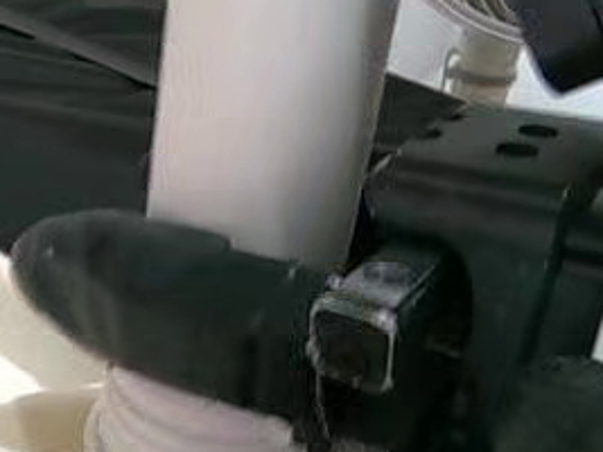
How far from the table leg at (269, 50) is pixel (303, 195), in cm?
2.2 centimetres.
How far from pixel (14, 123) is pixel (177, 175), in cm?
21.3 centimetres.
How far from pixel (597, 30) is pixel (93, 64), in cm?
31.2 centimetres.
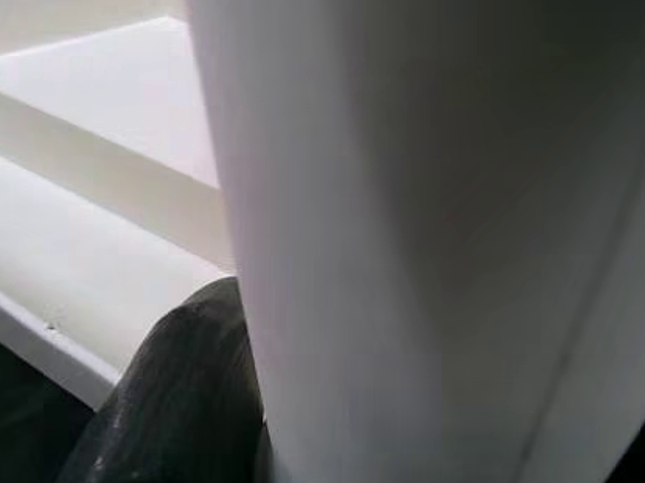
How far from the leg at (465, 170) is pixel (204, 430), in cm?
3.4 centimetres.
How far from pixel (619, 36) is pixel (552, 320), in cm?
2.5 centimetres.
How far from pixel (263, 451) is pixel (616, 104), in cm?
4.7 centimetres.
